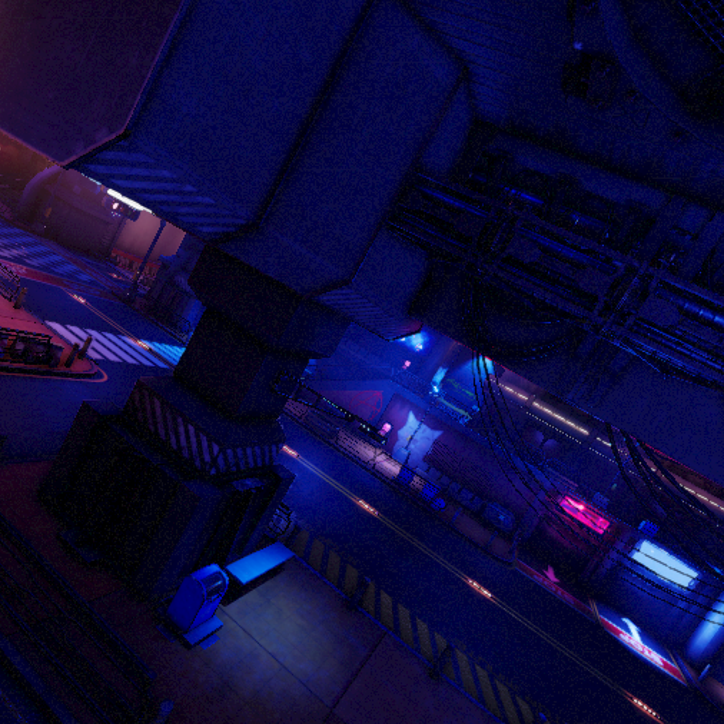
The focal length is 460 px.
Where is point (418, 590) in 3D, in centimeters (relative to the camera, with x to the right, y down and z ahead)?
(215, 864, 1664)

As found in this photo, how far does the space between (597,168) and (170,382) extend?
10676mm

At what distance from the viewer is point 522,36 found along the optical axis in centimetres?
750

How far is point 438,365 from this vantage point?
45.2m

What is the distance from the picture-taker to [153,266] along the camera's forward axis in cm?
5632

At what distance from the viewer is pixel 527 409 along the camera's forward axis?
35052 mm

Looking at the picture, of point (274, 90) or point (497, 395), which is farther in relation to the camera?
point (497, 395)

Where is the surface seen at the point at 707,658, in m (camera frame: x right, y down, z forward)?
(19.02, 16.36, 23.37)

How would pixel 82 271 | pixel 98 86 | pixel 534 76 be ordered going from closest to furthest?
pixel 98 86 < pixel 534 76 < pixel 82 271

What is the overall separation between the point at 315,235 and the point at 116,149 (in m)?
3.57

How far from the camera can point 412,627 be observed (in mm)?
14165

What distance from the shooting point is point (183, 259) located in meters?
37.9

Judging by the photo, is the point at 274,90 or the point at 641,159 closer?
the point at 274,90

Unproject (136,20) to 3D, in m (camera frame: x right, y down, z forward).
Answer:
(-2.74, -4.15, 6.03)

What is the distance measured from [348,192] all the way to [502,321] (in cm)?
550

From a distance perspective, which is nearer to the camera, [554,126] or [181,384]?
[554,126]

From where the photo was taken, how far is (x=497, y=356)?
1112 centimetres

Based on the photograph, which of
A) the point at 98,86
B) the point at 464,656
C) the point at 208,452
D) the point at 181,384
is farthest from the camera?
the point at 464,656

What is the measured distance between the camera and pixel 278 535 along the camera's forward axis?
14391 mm

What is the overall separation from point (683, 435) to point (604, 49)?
869 centimetres

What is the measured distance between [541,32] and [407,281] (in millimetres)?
5753

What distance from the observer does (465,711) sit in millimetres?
11365

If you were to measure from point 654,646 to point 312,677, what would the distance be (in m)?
24.2
